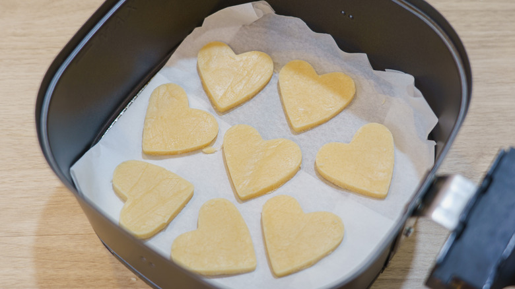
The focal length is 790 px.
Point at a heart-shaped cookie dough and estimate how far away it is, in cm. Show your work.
Location: (216, 242)
Endpoints: (175, 261), (247, 227)
Size in the image = √((247 - 175)² + (261 - 227)²) = 80 px
Actual size ≈ 4.6 cm
Depth = focal length · actual size / size in the image = 790 · 4.6 / 80 = 45.4 cm
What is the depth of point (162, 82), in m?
0.523
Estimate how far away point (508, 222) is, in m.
0.364
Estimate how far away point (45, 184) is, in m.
0.489
